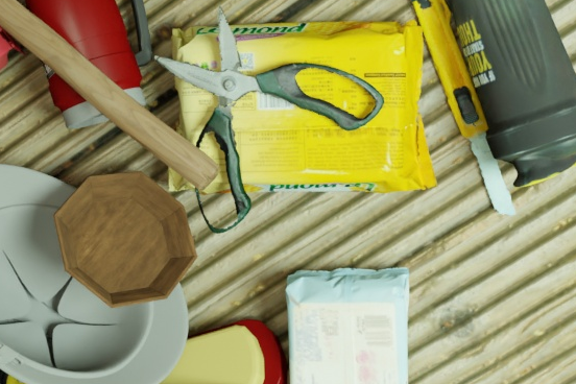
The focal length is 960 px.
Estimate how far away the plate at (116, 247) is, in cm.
86.6
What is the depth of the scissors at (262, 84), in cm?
83.4
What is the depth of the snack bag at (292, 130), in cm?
86.8
